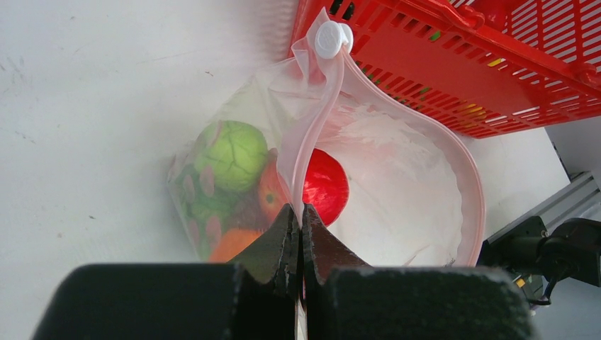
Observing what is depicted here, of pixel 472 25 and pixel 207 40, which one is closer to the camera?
pixel 472 25

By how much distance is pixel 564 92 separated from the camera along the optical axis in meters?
0.351

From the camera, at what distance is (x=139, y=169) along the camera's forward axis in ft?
1.255

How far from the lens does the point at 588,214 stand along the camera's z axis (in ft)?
2.075

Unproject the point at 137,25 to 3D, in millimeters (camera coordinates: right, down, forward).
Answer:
(-227, -203, 416)

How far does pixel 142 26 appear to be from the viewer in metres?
0.418

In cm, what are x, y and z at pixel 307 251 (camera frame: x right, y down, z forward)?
(0.1, 2.2, 8.9)

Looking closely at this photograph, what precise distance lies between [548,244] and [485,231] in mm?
92

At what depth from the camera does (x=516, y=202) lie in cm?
57.7

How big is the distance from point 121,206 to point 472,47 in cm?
42.2

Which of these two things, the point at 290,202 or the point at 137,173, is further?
the point at 137,173

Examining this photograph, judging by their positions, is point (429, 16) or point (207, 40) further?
point (207, 40)

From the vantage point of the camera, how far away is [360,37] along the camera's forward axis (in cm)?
32.2

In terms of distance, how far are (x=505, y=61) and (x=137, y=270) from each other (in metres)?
0.384

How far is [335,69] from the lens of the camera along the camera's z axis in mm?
148

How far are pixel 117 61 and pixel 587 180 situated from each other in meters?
0.897

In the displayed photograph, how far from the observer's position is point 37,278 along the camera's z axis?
33.1 centimetres

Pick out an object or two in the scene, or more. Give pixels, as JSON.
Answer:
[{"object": "pink zipper", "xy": [312, 120]}, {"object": "red fruit", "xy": [327, 185]}, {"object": "green lettuce", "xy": [234, 151]}]
